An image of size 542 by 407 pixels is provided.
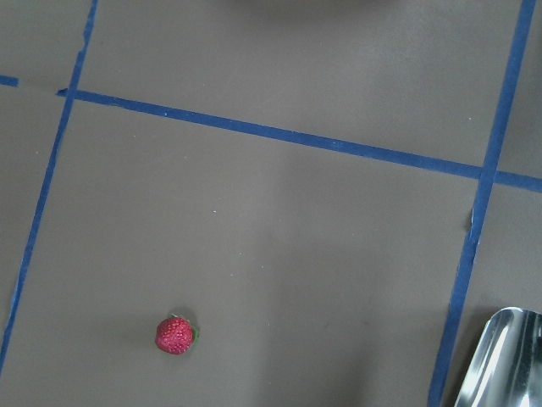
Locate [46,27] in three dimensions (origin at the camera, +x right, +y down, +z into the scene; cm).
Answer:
(-24.4, -18.8, 42.0)

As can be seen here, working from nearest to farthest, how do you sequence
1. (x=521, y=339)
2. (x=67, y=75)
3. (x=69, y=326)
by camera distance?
1. (x=521, y=339)
2. (x=69, y=326)
3. (x=67, y=75)

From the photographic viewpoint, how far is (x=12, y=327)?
15.72 inches

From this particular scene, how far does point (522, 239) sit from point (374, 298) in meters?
0.12

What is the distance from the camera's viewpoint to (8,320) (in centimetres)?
40.1

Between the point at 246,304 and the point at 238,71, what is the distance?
0.21 metres

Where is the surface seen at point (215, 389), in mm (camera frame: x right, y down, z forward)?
(-50, 164, 344)

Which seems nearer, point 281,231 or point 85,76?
point 281,231

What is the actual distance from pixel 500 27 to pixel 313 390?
33.0 centimetres

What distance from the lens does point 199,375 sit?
348mm

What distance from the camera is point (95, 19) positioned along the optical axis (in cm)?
40.6

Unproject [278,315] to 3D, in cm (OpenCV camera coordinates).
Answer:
(0.5, 9.7, 33.6)

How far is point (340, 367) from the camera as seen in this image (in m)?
0.32

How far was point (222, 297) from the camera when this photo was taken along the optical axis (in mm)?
349

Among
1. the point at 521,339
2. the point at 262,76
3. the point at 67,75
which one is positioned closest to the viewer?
the point at 521,339

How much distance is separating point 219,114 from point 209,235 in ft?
0.37

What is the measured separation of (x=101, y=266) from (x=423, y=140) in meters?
0.32

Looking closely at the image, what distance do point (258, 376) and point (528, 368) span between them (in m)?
0.20

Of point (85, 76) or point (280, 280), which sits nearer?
point (280, 280)

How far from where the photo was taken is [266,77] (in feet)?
1.17

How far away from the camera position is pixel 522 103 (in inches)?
11.96

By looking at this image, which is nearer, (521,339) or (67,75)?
(521,339)

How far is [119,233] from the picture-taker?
1.243 feet
